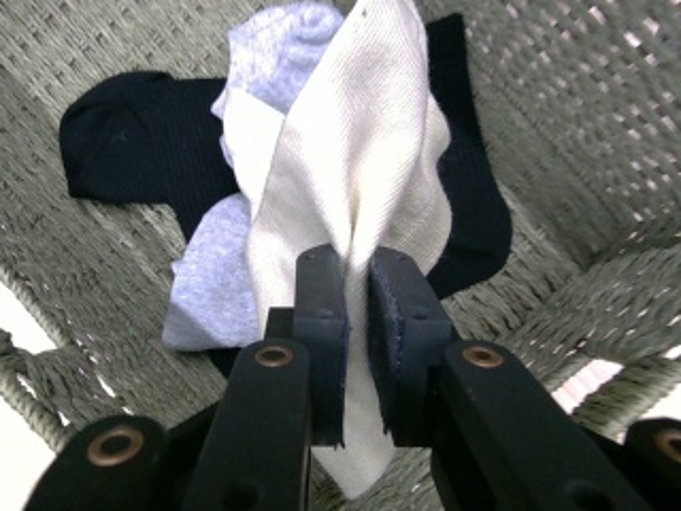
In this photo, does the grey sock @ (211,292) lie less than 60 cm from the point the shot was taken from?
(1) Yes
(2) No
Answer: (1) Yes
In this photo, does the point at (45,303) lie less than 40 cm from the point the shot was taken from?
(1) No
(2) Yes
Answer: (2) Yes
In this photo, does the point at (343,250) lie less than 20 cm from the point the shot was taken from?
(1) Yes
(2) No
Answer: (1) Yes
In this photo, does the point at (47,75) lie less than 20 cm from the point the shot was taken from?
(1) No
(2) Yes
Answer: (1) No
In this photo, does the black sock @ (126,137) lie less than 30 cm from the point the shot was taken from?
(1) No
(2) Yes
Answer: (2) Yes
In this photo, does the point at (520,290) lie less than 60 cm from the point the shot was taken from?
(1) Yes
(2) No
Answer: (1) Yes
